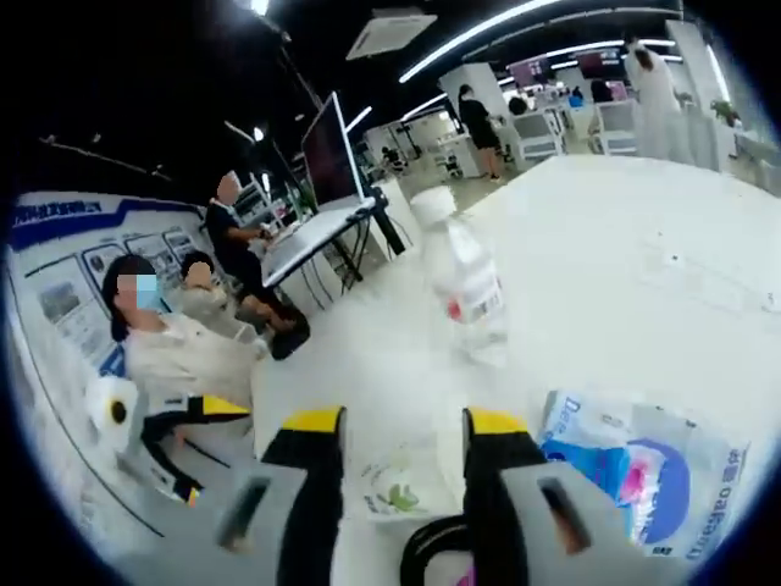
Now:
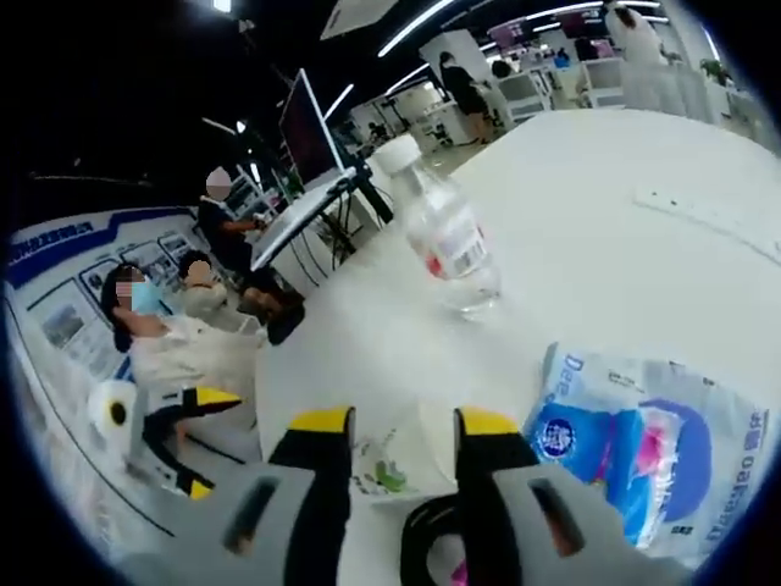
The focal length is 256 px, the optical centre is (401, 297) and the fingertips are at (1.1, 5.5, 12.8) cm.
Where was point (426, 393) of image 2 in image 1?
[431, 424]
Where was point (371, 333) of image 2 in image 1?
[379, 363]
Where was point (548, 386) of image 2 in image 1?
[548, 426]
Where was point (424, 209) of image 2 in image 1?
[452, 261]
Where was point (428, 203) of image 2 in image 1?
[458, 256]
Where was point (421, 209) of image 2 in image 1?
[450, 261]
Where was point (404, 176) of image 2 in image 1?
[437, 228]
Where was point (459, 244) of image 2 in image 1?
[481, 295]
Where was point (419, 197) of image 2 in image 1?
[449, 249]
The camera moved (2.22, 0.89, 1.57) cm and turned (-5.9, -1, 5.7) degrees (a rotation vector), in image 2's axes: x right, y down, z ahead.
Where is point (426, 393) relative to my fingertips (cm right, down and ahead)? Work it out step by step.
In image 1: (431, 424)
Lens distortion: too large to triangulate
Estimated depth ≈ 21.9 cm
Right of the camera ≈ 2.2 cm
Down from the camera ≈ 8.7 cm
Offset = (right, down, depth) − fingertips = (2.2, 8.7, 21.9) − (1.1, 5.5, 12.8) = (1.1, 3.2, 9.1) cm
Between the fingers? no
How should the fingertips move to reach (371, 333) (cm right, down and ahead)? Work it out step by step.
In image 1: (379, 363)
Lens distortion: small
Without the rotation = (379, 363) rotated by (5.9, 1, -5.7) degrees = (389, 337)
Disparity in x = 389 − 371 = 18 px
Pixels from centre = 389 − 401 = -12 px
Depth = (focal length × move right − pixels from centre × move ahead) ÷ disparity = (256 × 2.22 − (-12) × 1.57) ÷ 18 = (568.32 − (-18.84)) ÷ 18 = 587.16 ÷ 18 = 32.6 cm
Right of the camera = (x − centre x) × depth ÷ focal length = (371 − 401) × 32.6 ÷ 256 = -3.8 cm
Down from the camera = (y − centre y) × depth ÷ focal length = (333 − 297) × 32.6 ÷ 256 = 4.6 cm
Offset = (right, down, depth) − fingertips = (-3.8, 4.6, 32.6) − (1.1, 5.5, 12.8) = (-4.9, -0.9, 19.8) cm
Between the fingers? no
